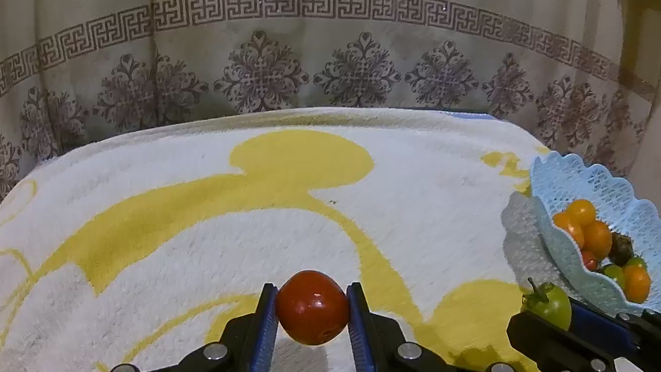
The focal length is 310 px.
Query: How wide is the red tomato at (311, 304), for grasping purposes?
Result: about 26 mm
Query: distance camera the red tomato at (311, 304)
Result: about 106 mm
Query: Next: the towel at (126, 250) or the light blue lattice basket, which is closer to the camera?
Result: the towel
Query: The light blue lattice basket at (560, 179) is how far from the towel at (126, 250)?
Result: about 421 mm
